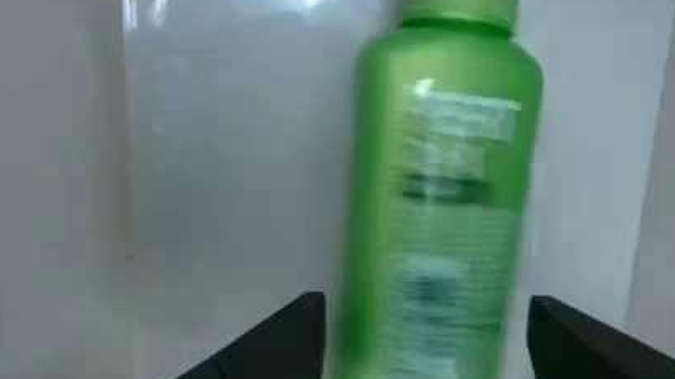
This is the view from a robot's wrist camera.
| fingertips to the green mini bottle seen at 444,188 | 1.1 inches. |
